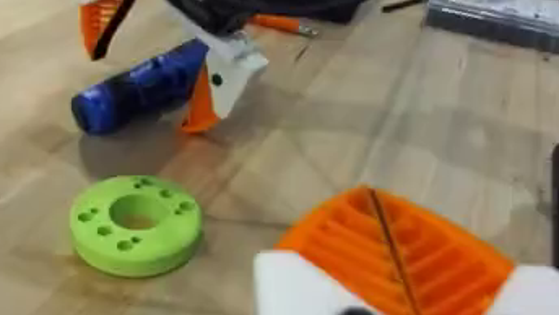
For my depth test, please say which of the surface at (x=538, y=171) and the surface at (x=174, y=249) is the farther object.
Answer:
the surface at (x=538, y=171)
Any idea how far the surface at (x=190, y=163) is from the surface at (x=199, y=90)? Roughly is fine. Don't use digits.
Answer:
six centimetres
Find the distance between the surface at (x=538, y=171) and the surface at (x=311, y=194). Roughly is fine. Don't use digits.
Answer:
twenty-two centimetres
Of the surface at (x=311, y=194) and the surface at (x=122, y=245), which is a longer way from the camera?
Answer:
the surface at (x=311, y=194)
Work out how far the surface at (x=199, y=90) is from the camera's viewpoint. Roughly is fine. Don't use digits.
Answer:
forty-nine centimetres
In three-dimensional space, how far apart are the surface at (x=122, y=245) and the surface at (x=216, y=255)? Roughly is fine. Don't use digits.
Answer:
six centimetres
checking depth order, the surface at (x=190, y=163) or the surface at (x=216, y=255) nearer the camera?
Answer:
the surface at (x=216, y=255)
